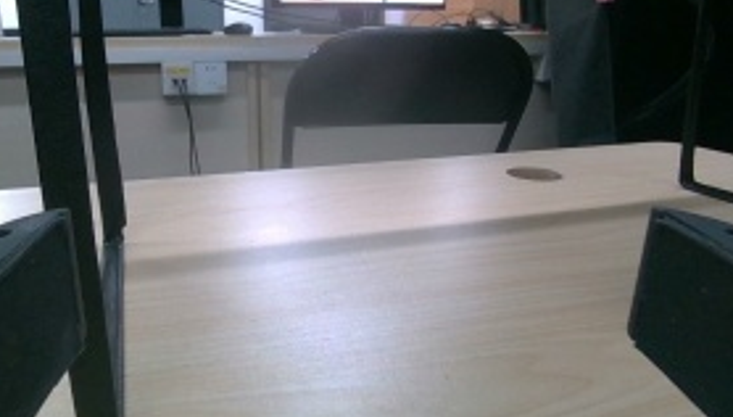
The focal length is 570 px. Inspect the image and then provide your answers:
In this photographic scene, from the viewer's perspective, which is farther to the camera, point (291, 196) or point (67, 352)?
point (291, 196)

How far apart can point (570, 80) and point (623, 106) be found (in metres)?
0.142

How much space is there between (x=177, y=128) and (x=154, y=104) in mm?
86

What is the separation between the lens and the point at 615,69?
1.487 m

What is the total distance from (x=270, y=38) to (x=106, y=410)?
143.0 cm

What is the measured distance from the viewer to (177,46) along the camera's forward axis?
1.403 metres

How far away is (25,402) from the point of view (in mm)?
68

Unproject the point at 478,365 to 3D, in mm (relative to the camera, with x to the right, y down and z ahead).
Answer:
(45, 65, 246)

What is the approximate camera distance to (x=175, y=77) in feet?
4.657

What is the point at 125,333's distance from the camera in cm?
25.3

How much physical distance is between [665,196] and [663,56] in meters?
1.178

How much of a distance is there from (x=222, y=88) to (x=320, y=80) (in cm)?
63.1

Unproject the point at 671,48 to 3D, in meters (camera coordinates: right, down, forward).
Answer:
(0.746, -0.397, 1.493)

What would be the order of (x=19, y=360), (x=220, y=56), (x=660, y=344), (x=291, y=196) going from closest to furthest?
1. (x=19, y=360)
2. (x=660, y=344)
3. (x=291, y=196)
4. (x=220, y=56)

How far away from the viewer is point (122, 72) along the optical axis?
4.506ft

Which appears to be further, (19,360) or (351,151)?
(351,151)

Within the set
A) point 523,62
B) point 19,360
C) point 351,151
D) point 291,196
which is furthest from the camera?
point 351,151

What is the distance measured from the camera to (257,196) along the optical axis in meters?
0.458

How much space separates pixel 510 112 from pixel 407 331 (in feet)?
2.844

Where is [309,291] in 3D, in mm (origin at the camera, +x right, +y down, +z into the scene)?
(-31, 44, 303)

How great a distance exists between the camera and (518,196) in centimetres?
47.8

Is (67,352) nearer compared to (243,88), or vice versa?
(67,352)

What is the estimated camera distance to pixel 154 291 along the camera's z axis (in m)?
0.294
